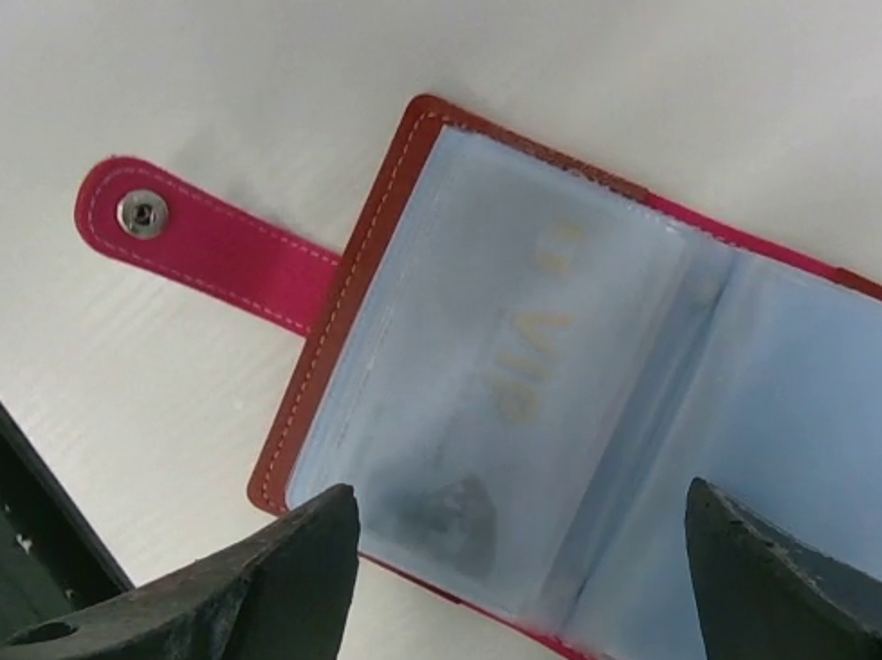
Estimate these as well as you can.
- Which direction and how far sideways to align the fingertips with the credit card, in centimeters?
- Left: 0.8cm
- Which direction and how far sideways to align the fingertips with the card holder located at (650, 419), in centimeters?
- Right: 2.7cm
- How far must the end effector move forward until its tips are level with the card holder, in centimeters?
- 1.6cm
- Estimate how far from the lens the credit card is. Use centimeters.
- 15.7cm
